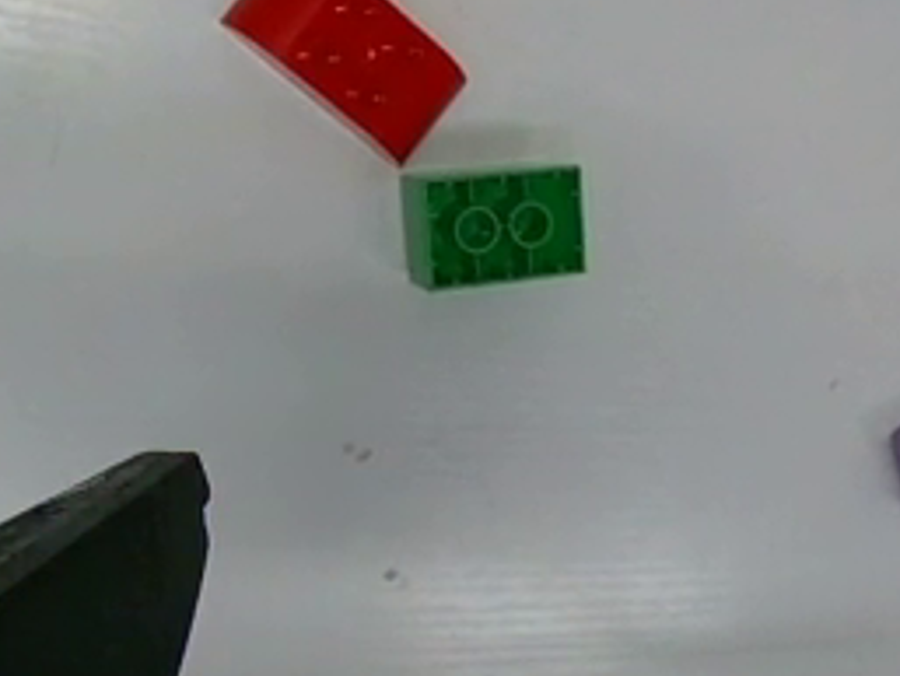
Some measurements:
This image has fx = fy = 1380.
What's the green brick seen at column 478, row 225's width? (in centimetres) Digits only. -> 3.1
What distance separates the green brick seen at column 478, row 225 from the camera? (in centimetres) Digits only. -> 38.8
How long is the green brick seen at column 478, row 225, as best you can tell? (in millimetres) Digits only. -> 51
